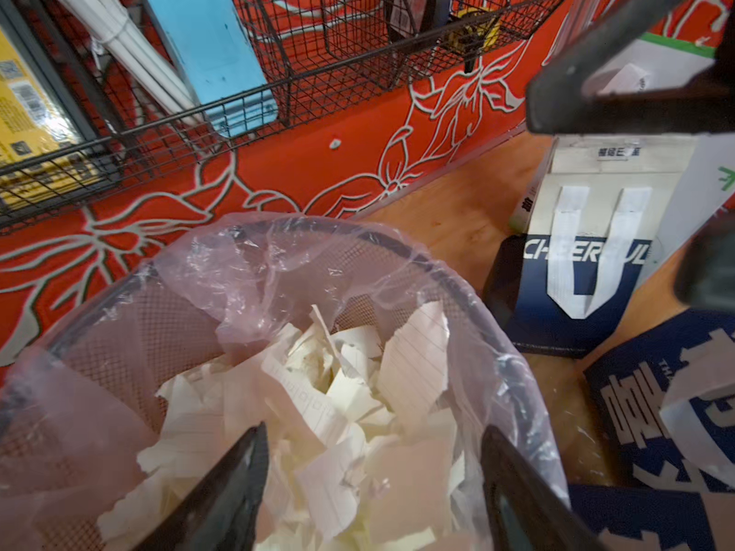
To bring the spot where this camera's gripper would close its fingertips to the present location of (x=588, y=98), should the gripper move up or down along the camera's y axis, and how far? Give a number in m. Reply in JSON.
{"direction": "up", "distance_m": 0.097}

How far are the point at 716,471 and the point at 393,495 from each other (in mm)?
281

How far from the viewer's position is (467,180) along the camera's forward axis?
626mm

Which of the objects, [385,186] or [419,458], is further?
[385,186]

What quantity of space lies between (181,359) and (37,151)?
0.464ft

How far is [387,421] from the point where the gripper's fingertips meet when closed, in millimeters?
105

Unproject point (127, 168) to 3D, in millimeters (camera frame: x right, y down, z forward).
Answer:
(-162, -68, 209)

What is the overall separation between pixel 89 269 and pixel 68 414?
30.8 cm

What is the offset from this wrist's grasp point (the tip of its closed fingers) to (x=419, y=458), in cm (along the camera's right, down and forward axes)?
(2.7, 4.5, 7.4)

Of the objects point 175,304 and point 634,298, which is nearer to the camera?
point 175,304

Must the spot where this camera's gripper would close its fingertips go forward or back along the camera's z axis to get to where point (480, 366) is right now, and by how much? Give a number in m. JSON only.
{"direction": "forward", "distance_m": 0.051}

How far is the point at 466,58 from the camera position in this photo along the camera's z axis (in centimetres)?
33.1

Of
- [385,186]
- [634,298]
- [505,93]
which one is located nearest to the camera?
[634,298]

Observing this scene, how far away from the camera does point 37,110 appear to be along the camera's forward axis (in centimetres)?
17.6

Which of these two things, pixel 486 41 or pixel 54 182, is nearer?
pixel 54 182

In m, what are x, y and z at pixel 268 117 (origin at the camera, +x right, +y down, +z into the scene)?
(-0.075, -0.112, 0.231)

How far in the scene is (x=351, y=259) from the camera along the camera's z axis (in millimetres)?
196

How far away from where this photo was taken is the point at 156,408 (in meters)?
0.21

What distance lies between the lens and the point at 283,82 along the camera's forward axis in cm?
20.3

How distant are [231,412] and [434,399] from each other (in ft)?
0.42

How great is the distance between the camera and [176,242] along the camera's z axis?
0.19 metres

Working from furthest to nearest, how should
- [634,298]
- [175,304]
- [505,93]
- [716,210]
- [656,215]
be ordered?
[505,93] > [634,298] > [716,210] > [656,215] > [175,304]

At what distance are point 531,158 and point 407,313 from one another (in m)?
0.63

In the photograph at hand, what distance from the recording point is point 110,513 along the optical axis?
17.1 cm

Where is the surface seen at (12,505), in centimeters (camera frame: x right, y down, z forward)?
(-14.6, 8.8, 13.2)

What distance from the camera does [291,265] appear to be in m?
0.19

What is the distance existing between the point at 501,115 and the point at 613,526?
71.1 cm
